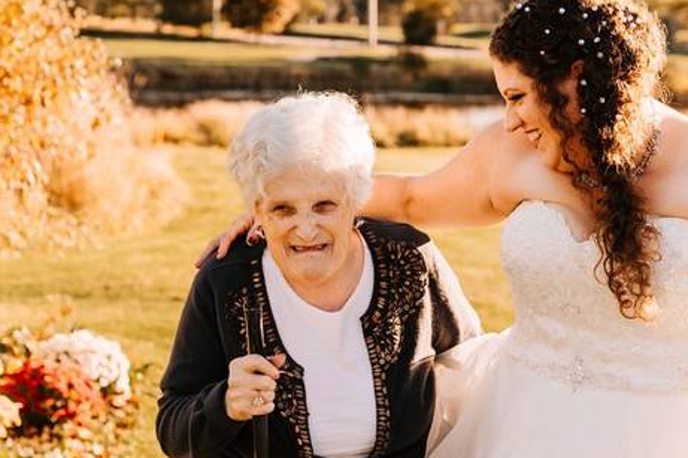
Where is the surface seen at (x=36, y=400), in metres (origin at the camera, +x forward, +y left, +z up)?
(6.26, 1.60, -0.90)

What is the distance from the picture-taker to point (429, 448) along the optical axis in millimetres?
2891

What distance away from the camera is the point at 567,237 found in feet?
8.69

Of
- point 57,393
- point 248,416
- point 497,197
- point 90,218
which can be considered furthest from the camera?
point 90,218

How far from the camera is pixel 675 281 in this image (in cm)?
252

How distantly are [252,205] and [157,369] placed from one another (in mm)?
5492

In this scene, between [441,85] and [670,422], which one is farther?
[441,85]

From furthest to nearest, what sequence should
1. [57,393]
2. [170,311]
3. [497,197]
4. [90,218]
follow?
[90,218] → [170,311] → [57,393] → [497,197]

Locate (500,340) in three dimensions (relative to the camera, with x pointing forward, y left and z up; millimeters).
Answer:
(3023, -403, -288)

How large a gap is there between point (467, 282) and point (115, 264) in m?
3.36

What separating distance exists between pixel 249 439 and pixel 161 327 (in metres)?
6.52

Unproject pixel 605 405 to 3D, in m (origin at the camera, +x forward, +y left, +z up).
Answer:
(2.67, -0.60, -0.40)

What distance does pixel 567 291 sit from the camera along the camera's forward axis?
266 cm

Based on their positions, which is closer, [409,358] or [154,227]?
[409,358]

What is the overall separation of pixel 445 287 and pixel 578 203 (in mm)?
377

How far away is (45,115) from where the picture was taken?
6.69 meters

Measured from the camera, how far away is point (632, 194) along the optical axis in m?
2.55

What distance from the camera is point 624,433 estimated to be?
2.65 m

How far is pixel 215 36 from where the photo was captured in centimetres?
5277

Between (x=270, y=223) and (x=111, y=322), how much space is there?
675 cm

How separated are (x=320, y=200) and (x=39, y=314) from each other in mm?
7017

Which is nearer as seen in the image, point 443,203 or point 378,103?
point 443,203

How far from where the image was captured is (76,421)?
6.27m
